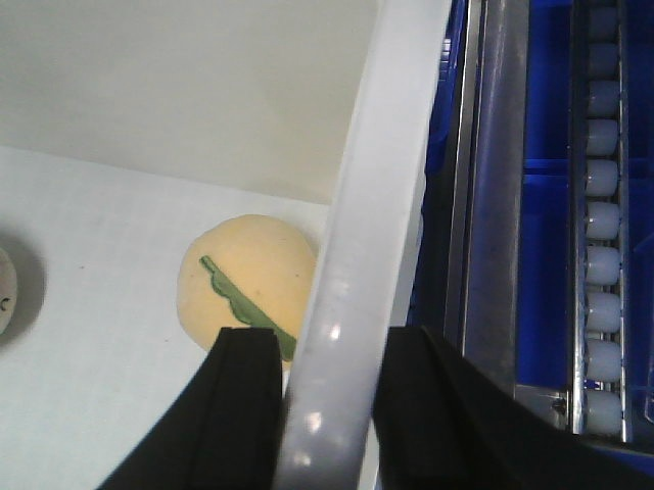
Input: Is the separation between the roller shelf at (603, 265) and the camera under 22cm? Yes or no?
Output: no
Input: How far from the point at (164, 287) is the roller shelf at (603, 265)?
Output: 30.6cm
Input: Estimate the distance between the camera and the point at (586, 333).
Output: 36.1cm
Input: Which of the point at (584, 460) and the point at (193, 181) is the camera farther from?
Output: the point at (193, 181)
